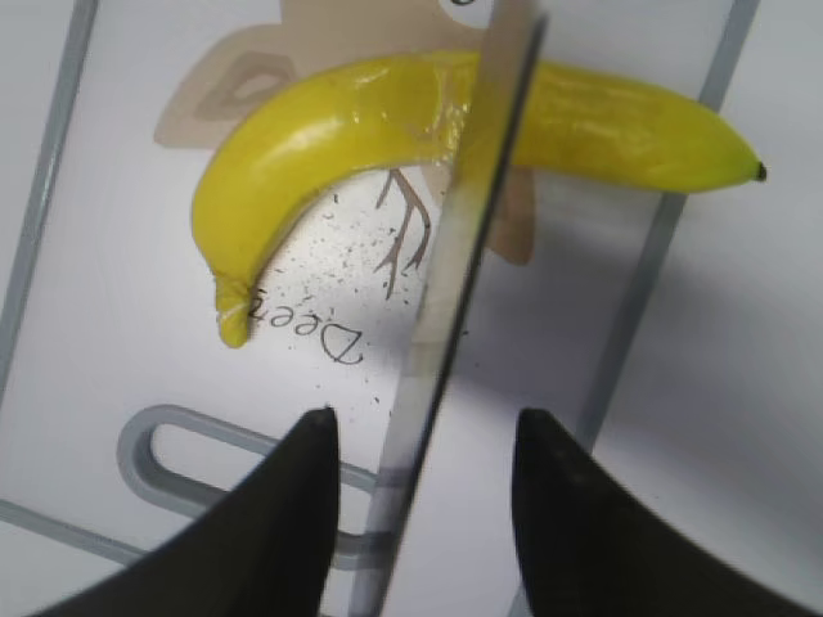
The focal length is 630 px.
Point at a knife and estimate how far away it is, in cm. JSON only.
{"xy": [512, 39], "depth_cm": 21.1}
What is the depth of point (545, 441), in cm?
10.3
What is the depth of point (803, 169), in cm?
22.0
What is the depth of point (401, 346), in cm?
23.5
